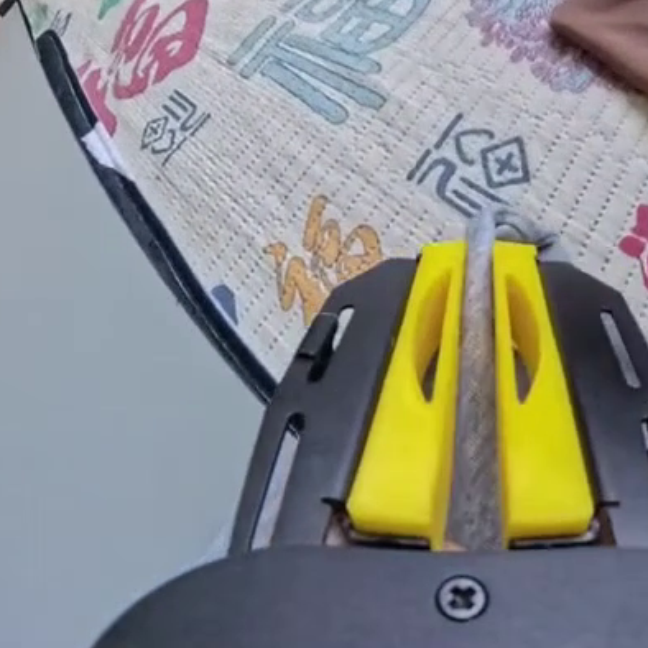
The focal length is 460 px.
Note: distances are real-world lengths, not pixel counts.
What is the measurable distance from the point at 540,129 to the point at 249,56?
1.055 ft

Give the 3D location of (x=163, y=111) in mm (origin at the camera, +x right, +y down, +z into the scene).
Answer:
(-191, -222, 479)

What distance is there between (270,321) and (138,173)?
24.3 centimetres

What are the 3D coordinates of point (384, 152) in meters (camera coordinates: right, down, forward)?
(0.043, -0.134, 0.345)

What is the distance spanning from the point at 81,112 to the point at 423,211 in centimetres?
50.6

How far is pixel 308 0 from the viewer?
0.430m

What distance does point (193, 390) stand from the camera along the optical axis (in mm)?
371

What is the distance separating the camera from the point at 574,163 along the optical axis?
270 millimetres

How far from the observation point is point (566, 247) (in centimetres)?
26.3

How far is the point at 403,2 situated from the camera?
374mm

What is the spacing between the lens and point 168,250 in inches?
16.41

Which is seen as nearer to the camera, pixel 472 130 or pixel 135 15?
pixel 472 130

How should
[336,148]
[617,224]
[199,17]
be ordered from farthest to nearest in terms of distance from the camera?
1. [199,17]
2. [336,148]
3. [617,224]

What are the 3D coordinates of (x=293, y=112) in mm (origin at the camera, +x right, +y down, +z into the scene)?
(-36, -188, 399)

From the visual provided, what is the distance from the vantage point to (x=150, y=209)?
44.1 centimetres

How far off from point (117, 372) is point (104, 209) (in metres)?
0.174

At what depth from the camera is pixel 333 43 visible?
1.307 ft

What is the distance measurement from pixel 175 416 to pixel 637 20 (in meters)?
0.475

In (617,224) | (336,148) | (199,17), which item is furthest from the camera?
(199,17)

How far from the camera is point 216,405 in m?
0.356

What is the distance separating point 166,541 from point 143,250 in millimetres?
252

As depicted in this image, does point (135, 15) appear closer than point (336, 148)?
No
